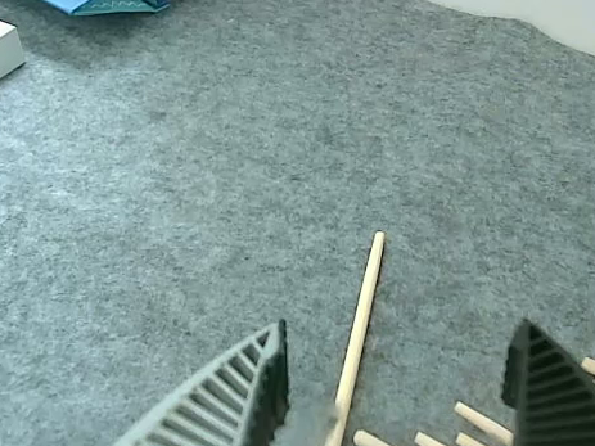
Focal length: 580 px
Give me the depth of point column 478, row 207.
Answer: 29.1cm from the camera.
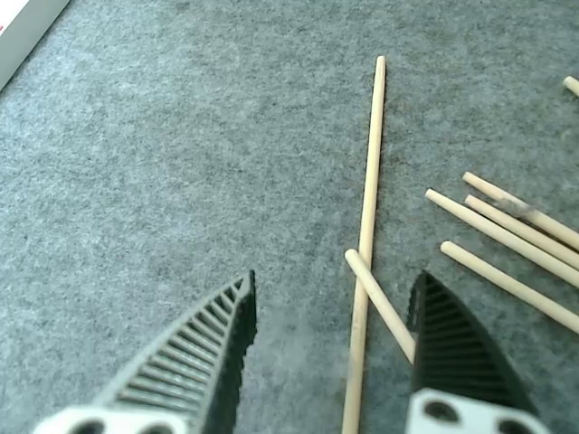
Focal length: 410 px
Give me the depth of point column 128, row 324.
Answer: 17.9cm from the camera.
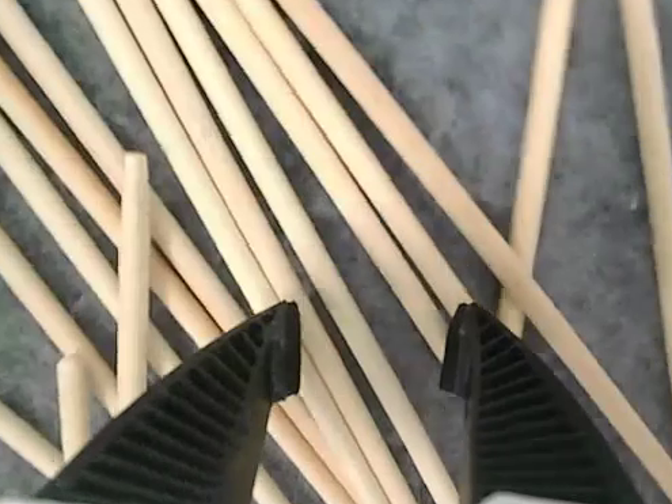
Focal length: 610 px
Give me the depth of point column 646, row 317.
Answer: 13.5cm from the camera.
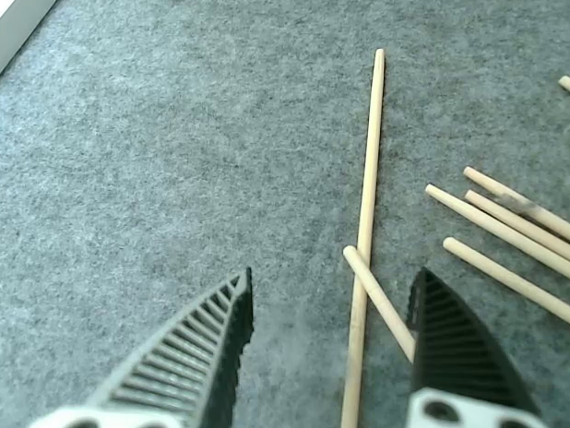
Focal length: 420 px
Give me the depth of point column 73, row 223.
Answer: 20.5cm from the camera.
